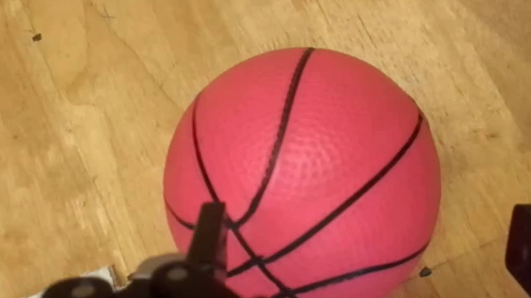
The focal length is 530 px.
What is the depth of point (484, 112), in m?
0.282
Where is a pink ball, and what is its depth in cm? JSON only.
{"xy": [312, 173], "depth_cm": 19.3}
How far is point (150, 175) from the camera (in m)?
0.308
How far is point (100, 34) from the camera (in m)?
0.322
